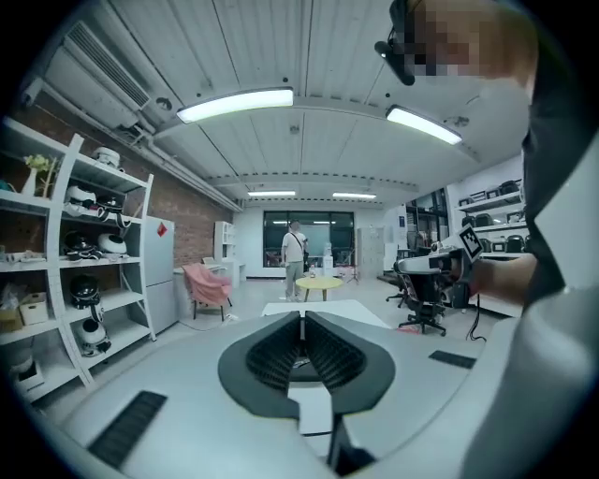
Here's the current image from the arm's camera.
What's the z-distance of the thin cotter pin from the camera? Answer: I can't answer that: there isn't a thin cotter pin in the photo.
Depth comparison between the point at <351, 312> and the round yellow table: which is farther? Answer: The round yellow table, it's more distant.
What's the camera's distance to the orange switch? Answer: I can't find the orange switch in this picture.
